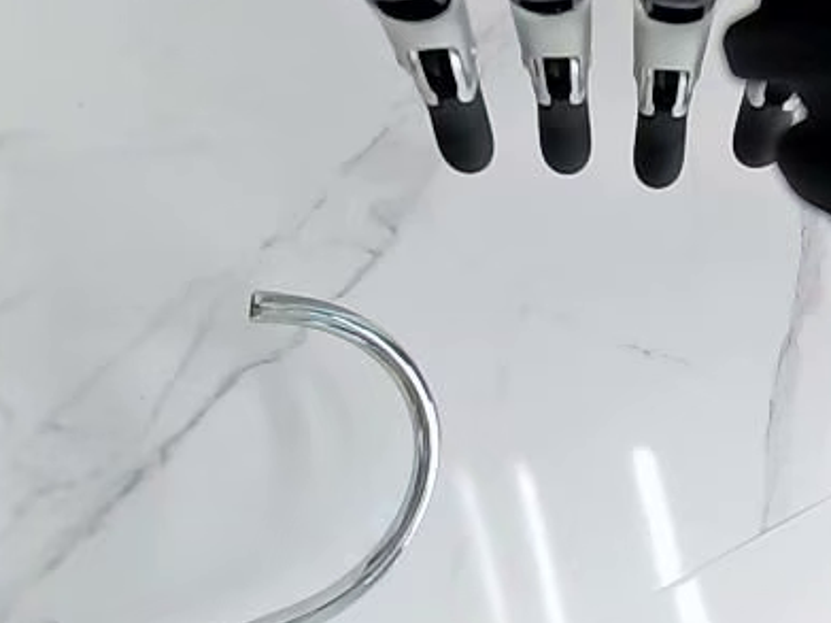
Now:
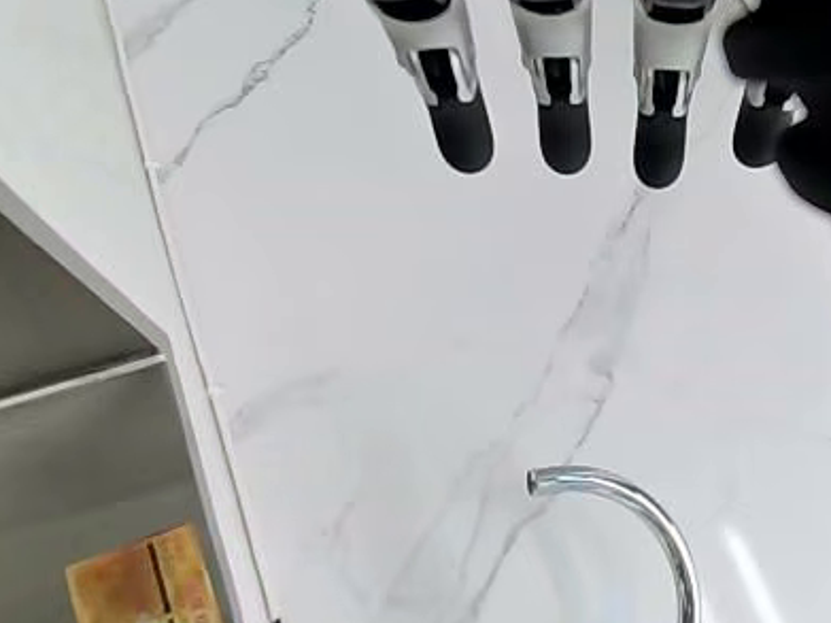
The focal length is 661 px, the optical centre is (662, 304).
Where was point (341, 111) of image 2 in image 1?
out of view
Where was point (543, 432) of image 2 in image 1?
[295, 273]
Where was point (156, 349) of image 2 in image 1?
out of view
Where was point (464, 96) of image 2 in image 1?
on the gripper
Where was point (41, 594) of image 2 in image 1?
out of view
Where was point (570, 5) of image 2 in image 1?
on the gripper
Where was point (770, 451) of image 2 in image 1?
[555, 346]
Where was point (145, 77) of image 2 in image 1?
out of view
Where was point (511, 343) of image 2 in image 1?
[275, 164]
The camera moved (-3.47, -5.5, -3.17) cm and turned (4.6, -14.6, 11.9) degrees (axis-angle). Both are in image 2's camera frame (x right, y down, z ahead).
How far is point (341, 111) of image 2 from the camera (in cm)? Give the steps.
In image 1: out of view, so can't triangulate
Depth ≈ 71.0 cm
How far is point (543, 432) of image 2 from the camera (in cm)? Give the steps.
In image 1: (295, 273)
Lens distortion: small
Without the rotation = (295, 273) rotated by (-4.6, 14.6, -11.9) degrees = (497, 379)
Disparity in y = 379 - 432 = -53 px
Pixels from centre = 379 - 304 = 75 px
Depth = (focal length · move down - pixels from centre · move ahead) / disparity = (661 · (-5.5) - 75 · (-3.17)) / (-53) = (-3635.5 - (-237.75)) / (-53) = -3397.75 / (-53) = 64.1 cm
